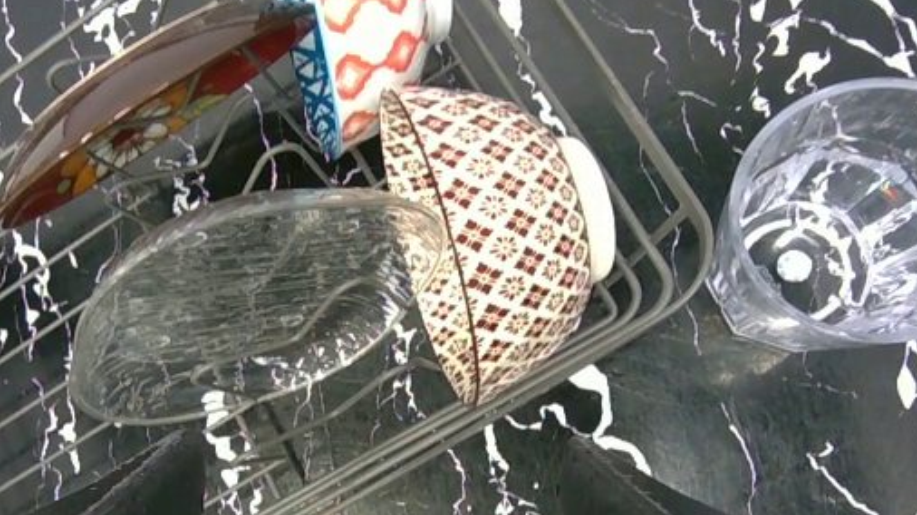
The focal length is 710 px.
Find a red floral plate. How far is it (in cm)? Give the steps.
Pixel: (142, 102)
Edges: (2, 187), (284, 6)
Size in the image = √((284 - 2)² + (187 - 6)²) = 335 px
Real size ≈ 12.3 cm
Depth = focal length · real size / size in the image = 710 · 12.3 / 335 = 26.1 cm
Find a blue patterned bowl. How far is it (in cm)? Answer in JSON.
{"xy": [359, 2], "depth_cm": 24.2}
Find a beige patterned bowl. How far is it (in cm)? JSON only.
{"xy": [502, 238], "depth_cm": 22.4}
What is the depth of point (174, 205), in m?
0.379
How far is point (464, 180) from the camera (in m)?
0.220
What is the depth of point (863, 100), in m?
0.225
